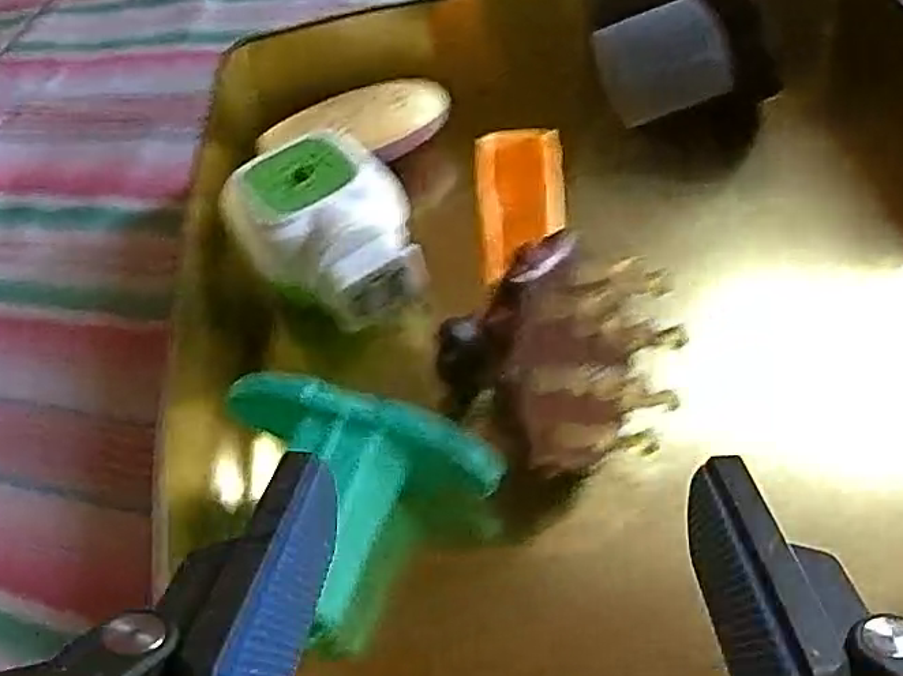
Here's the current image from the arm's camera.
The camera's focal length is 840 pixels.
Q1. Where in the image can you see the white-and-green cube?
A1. (318, 224)

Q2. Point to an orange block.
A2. (523, 183)

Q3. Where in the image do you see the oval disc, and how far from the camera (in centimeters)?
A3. (366, 115), 31.7 cm

